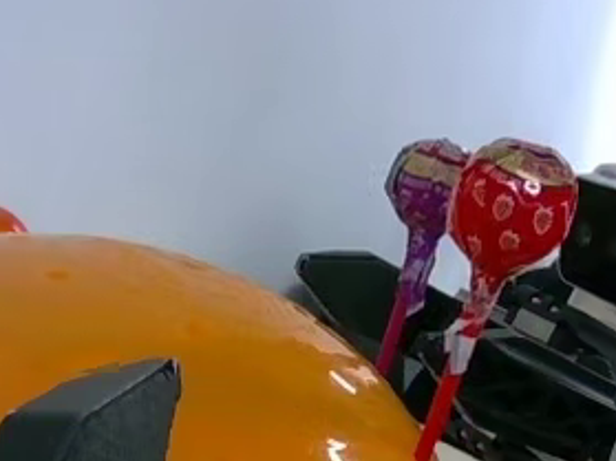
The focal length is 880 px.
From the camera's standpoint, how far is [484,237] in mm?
177

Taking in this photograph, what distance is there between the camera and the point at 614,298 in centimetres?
29.3

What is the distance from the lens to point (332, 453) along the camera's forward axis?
0.540 feet

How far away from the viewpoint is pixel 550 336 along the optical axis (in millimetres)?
300

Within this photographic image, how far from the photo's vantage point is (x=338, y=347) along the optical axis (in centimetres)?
20.2

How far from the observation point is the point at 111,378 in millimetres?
93

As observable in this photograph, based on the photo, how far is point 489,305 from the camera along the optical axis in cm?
18.7

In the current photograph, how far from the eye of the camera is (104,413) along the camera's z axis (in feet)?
0.262

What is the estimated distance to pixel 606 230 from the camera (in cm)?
29.1
